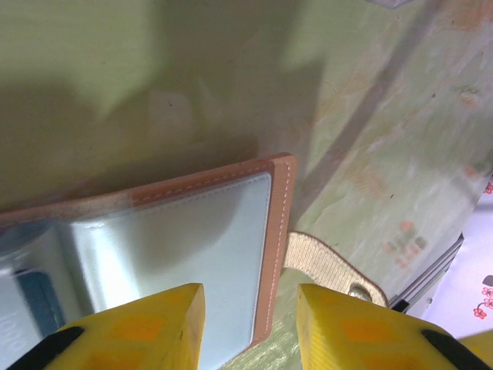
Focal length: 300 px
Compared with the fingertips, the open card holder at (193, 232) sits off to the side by 1.7 centimetres left.
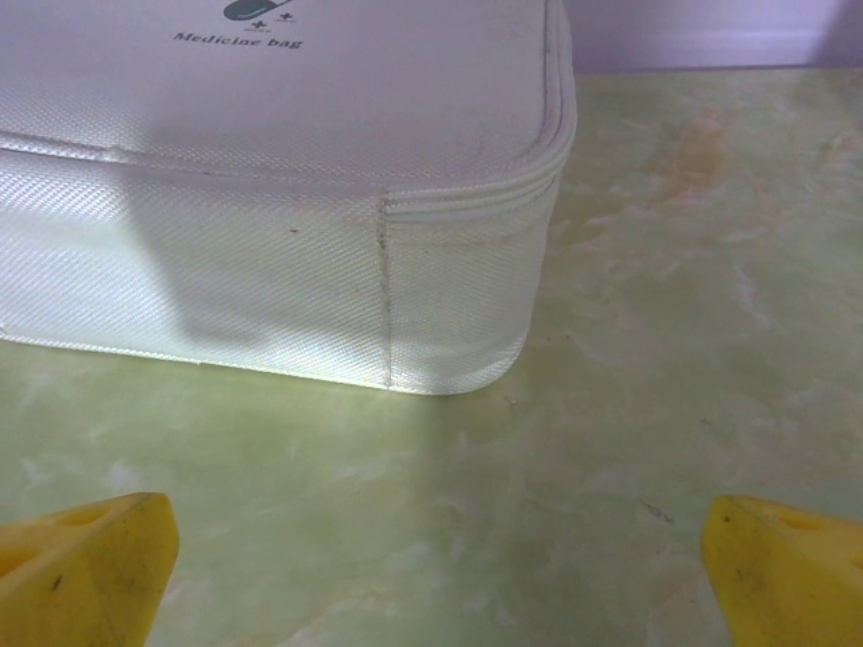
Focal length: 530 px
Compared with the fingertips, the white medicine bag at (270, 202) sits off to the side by 4.7 centimetres left.
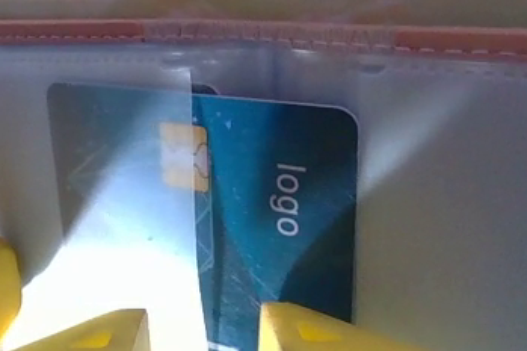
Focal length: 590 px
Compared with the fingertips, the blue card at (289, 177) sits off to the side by 1.3 centimetres right.
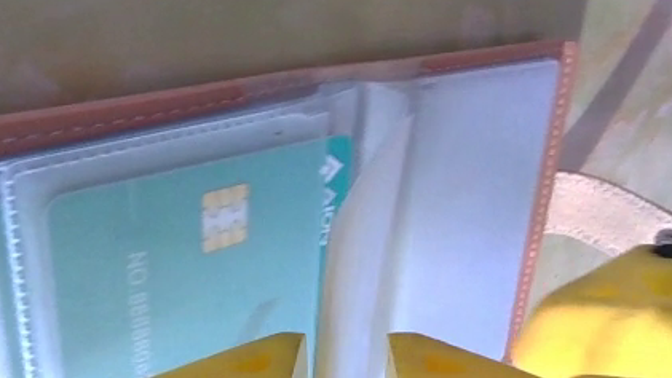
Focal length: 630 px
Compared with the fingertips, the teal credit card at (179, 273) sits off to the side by 2.7 centimetres left.
